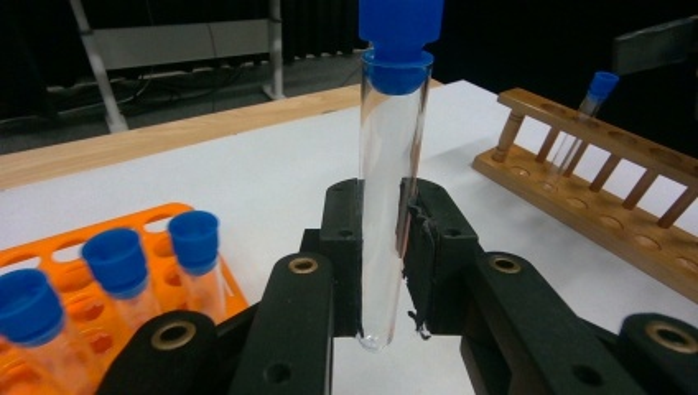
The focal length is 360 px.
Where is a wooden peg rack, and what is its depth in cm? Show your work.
Location: (641, 236)
Opposite edges: (579, 230), (636, 136)
Size in pixels = √((636 − 579)² + (230 − 136)²) = 110 px
Real size ≈ 8.9 cm
Depth = focal length × real size ÷ size in pixels = 360 × 8.9 ÷ 110 = 29.1 cm
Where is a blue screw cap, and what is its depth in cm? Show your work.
Location: (193, 226)
Opposite edges: (193, 211), (193, 274)
Size in pixels = 274 − 211 = 63 px
Real size ≈ 2.2 cm
Depth = focal length × real size ÷ size in pixels = 360 × 2.2 ÷ 63 = 12.6 cm
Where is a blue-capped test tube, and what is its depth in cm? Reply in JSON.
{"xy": [399, 23], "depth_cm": 5.8}
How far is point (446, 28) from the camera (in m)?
1.20
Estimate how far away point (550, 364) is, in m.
0.05
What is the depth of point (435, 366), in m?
0.21
